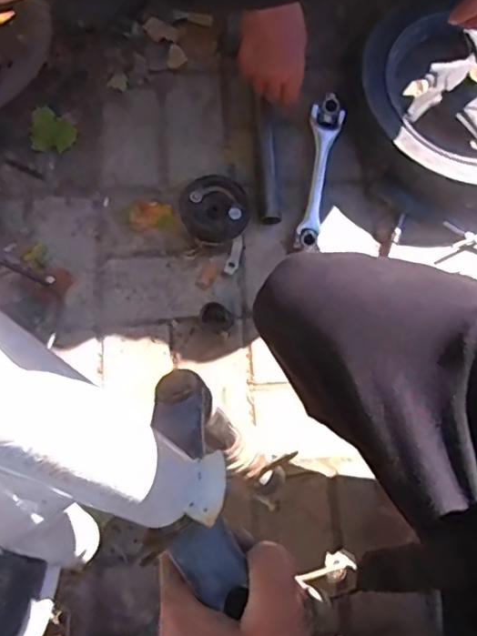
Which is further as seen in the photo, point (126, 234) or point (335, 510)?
point (126, 234)

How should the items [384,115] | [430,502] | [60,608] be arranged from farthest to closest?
[384,115]
[60,608]
[430,502]

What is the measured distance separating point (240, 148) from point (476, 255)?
38.1 centimetres

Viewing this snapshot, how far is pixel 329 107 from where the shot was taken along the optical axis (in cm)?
82.2

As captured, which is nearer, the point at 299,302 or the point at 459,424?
the point at 459,424

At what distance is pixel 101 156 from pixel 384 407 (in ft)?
1.887

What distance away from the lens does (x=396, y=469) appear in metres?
0.442

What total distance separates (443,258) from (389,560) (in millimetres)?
508

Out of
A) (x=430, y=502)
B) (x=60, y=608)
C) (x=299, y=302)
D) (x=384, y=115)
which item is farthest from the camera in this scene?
(x=384, y=115)

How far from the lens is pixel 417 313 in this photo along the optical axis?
1.564 feet

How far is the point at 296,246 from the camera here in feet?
2.607

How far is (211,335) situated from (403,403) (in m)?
0.363

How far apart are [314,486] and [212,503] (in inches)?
19.80

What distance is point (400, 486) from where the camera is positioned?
1.456 feet

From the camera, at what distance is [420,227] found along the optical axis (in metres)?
0.809

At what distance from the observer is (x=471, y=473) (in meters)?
0.433

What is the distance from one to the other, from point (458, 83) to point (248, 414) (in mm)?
577

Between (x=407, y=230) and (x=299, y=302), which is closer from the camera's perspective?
(x=299, y=302)

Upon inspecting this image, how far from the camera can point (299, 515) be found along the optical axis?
0.720m

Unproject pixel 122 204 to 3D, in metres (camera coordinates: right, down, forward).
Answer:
(-0.170, -0.167, 0.814)

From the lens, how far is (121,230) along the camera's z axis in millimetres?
809

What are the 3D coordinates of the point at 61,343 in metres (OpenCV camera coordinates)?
(-0.242, 0.035, 0.764)

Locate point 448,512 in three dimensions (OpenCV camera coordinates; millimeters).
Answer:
(156, 144, 424)
